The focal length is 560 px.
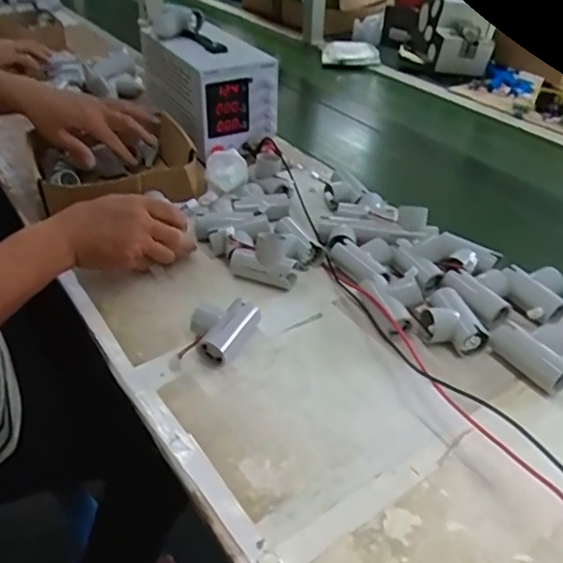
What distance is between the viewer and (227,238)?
0.67 meters

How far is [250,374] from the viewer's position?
548 mm

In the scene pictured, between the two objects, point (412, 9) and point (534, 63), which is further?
point (412, 9)

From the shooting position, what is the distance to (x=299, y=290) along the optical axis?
65.8 centimetres

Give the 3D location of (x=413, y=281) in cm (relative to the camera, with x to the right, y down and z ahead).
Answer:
(14.6, 0.0, 62.3)

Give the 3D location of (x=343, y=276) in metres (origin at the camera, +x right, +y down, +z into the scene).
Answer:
(0.072, -0.006, 0.658)

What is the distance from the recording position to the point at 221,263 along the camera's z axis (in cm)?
68.7

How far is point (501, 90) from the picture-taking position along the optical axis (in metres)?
1.19

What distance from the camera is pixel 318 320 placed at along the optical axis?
615 mm

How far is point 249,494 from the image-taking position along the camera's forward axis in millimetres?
441

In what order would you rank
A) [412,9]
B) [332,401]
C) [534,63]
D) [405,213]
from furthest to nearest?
[412,9], [534,63], [405,213], [332,401]

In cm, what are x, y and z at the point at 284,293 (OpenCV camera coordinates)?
(0.3, 1.4, 65.3)

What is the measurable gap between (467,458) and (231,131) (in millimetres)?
596

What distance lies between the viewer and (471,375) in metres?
0.55

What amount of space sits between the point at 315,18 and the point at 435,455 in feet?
4.23

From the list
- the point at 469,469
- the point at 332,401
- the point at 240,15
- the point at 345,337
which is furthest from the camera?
the point at 240,15

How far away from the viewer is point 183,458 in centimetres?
47.7

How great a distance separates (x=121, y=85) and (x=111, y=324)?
2.063ft

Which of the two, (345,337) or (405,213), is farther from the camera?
(405,213)

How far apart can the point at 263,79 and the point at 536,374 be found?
55.4cm

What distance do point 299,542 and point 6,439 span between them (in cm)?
43.4

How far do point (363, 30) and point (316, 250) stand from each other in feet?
3.28
